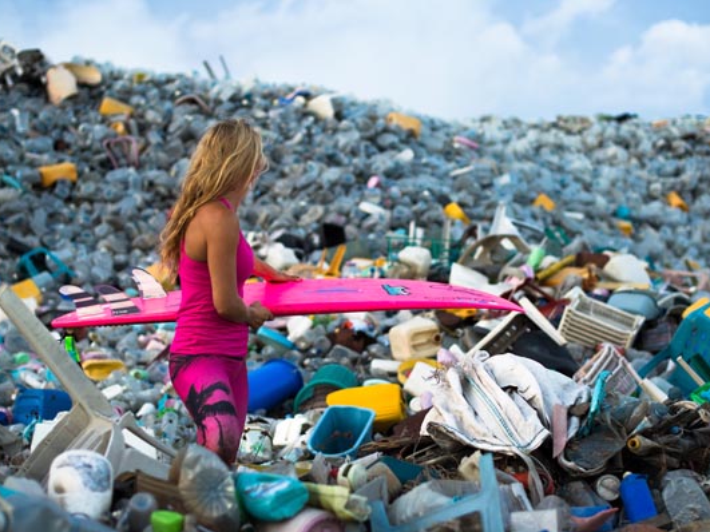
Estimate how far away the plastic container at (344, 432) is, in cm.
378.5
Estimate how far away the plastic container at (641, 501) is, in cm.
322.3
